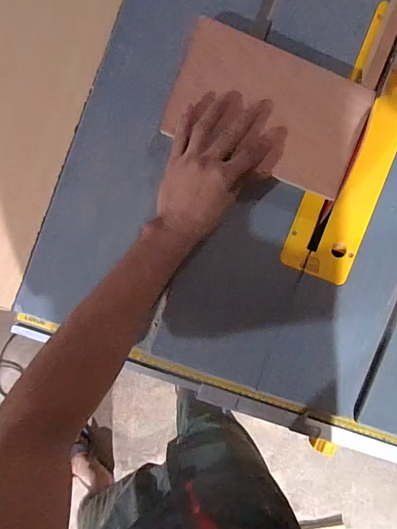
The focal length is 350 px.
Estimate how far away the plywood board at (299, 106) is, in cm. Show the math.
Opposite edges: (178, 73), (357, 144)
Actual size ≈ 23.2 cm
Apparent size = sqrt((357 - 178)^2 + (144 - 73)^2) = 193 px
Distance = focal length * actual size / apparent size = 350 * 23.2 / 193 = 42.1 cm
